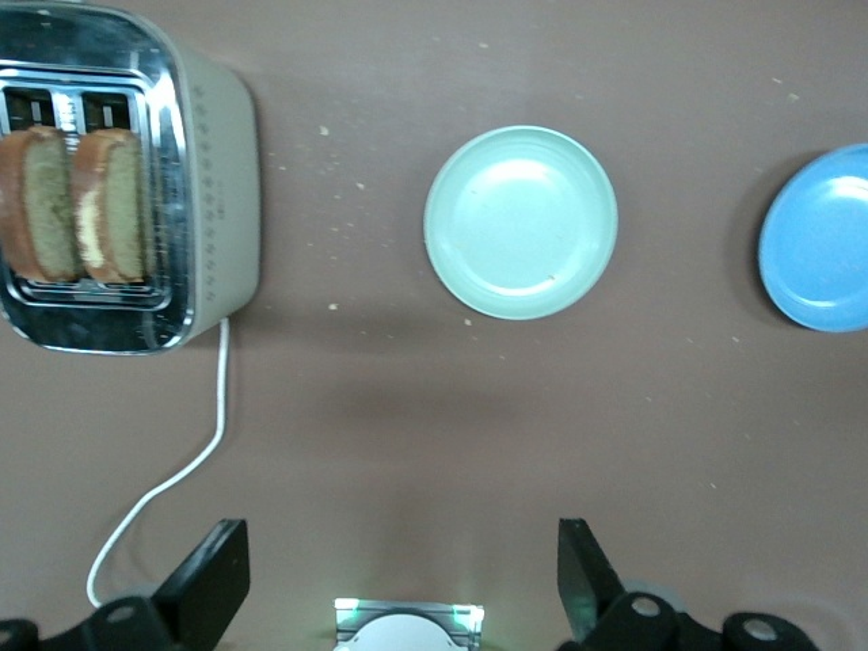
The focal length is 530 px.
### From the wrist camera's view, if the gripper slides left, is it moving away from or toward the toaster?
toward

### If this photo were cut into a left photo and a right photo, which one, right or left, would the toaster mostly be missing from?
right

